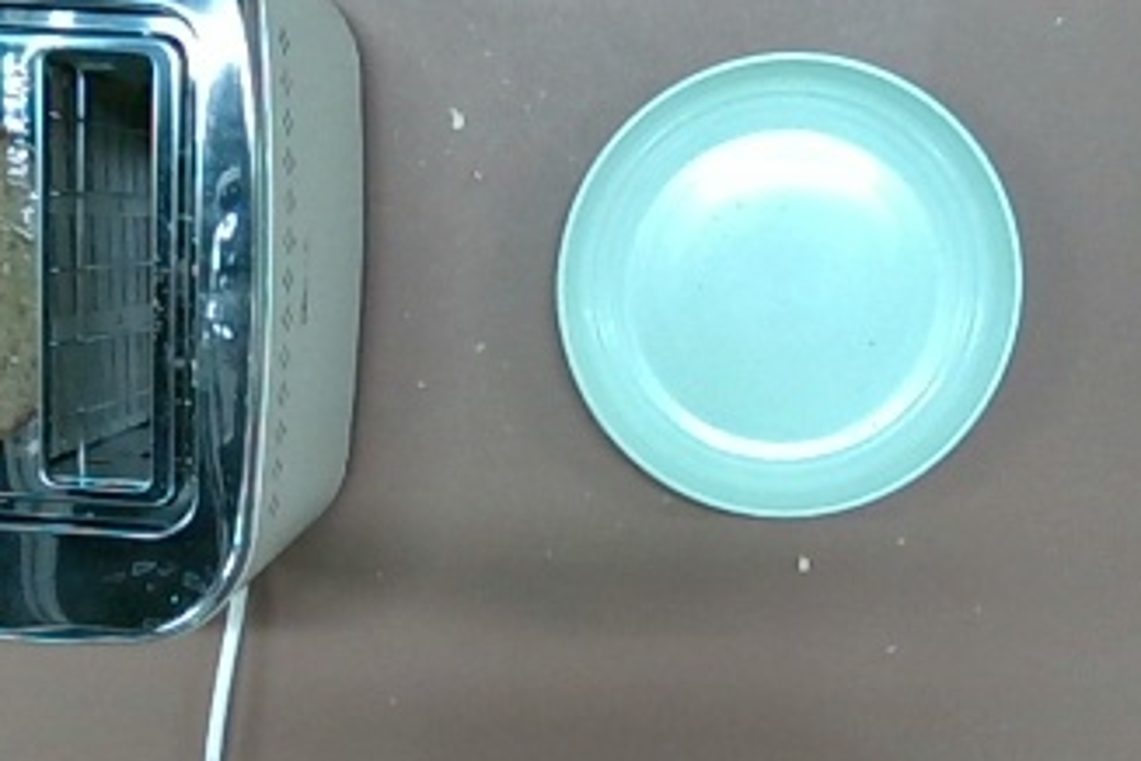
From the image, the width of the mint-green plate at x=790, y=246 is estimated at 0.20m.
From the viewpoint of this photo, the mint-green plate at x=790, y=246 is 0.59m away.
